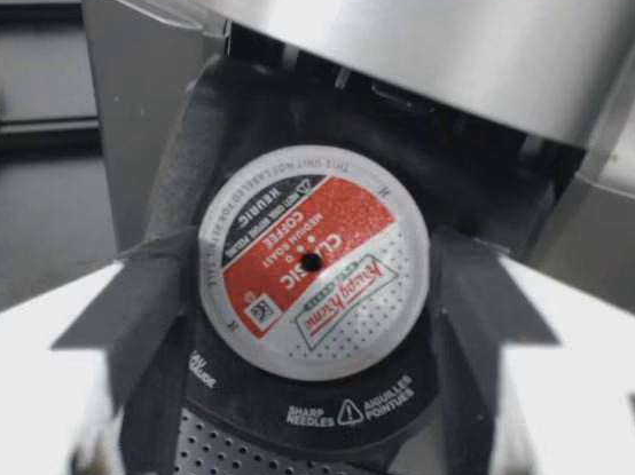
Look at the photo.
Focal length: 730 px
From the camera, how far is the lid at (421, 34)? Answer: That's 13.4 centimetres.
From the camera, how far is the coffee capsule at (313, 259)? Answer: That's 12.4 centimetres.
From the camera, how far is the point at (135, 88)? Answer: That's 26.3 centimetres.
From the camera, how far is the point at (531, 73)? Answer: That's 13.8 centimetres.
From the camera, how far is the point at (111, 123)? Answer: That's 28.2 centimetres.
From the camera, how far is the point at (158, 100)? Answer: That's 26.1 centimetres.
